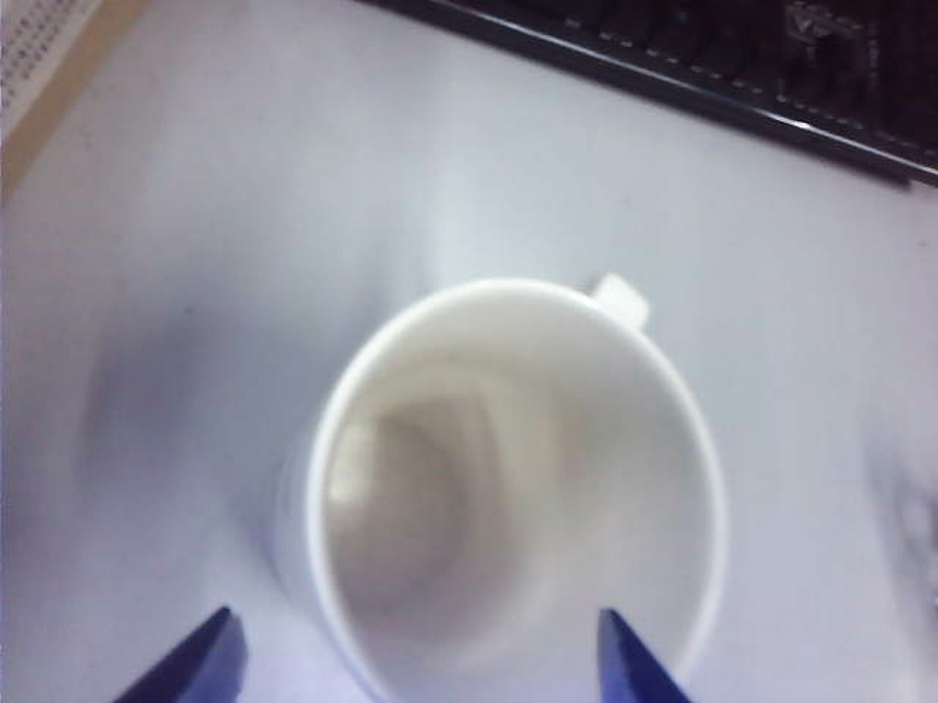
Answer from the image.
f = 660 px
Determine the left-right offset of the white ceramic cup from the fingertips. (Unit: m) left by 0.015
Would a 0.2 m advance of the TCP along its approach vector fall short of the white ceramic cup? No
